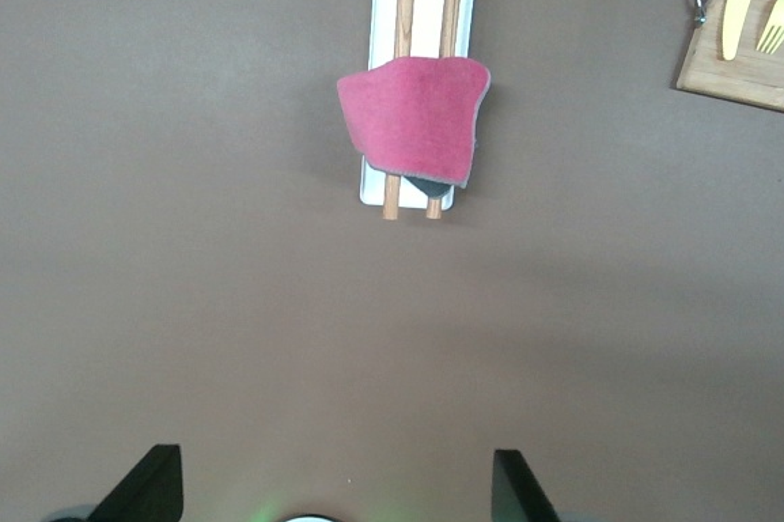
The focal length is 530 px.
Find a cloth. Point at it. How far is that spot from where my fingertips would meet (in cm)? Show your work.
Where the fingertips would meet: at (339, 478), depth ≈ 16.4 cm
Cloth: at (412, 109), depth ≈ 46.3 cm
Forward = object depth - fingertip depth = 46.3 - 16.4 = 29.9 cm
Right of the fingertips ≈ 4.5 cm
Down from the fingertips ≈ -21.2 cm
Straight-line distance = √(forward² + right² + down²) = √(29.9² + 4.5² + (-21.2)²) = 36.9 cm
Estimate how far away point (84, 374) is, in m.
0.69
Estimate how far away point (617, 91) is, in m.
0.57
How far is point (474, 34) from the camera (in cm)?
56.4
